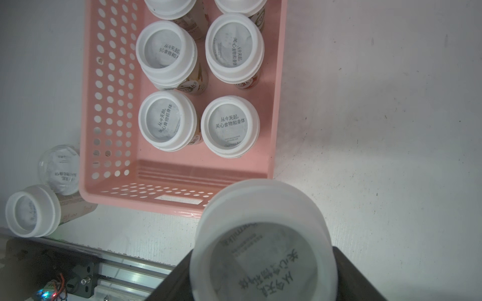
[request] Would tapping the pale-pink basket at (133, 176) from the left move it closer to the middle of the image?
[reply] Yes
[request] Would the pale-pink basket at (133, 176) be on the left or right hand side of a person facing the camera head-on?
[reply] Right
